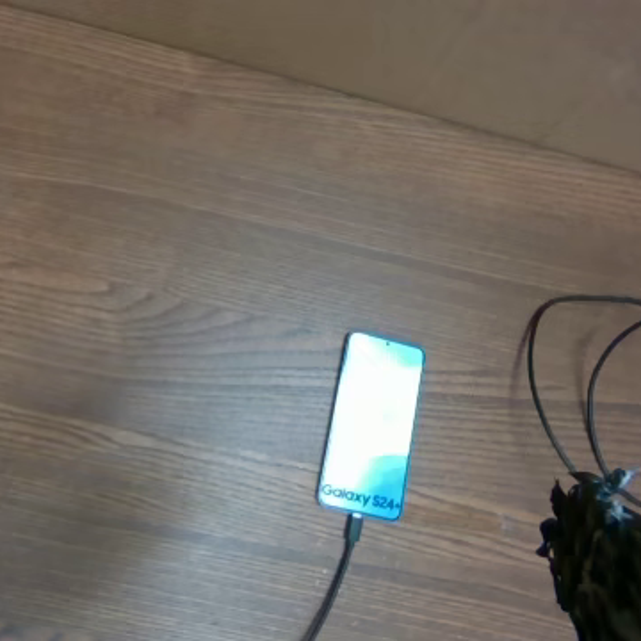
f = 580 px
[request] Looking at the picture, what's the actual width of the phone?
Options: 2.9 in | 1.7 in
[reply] 2.9 in
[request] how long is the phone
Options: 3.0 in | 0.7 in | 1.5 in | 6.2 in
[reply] 6.2 in
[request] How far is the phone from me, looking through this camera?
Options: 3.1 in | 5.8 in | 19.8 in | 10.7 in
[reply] 19.8 in
